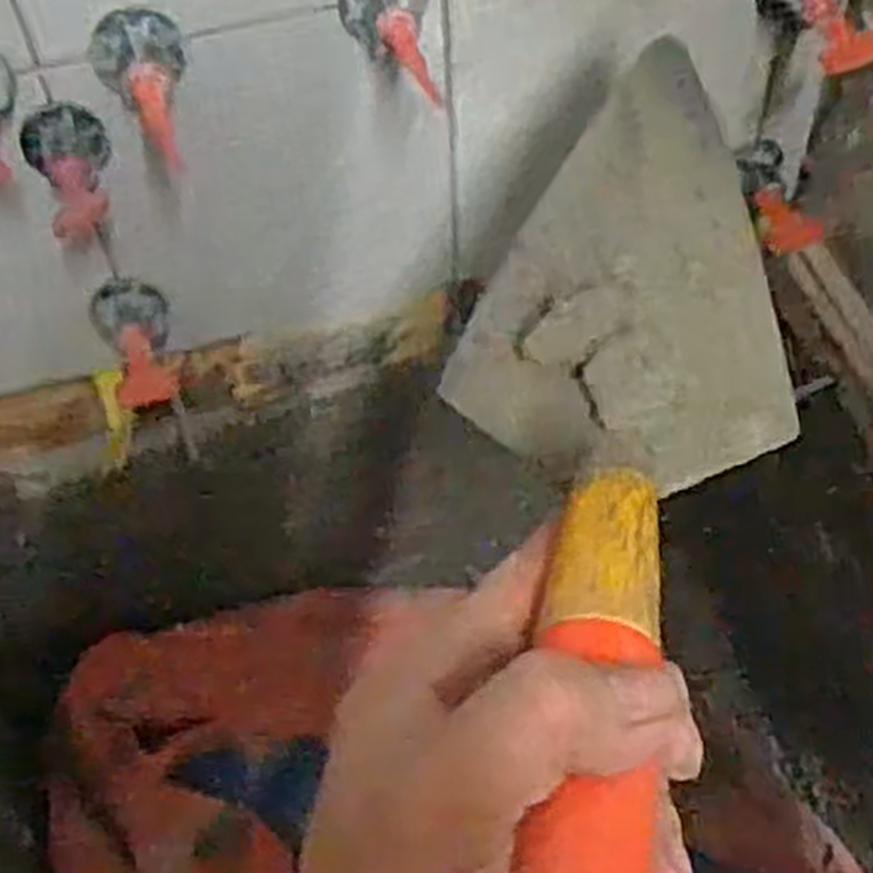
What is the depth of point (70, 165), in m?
0.410
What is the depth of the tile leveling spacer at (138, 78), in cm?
40.8
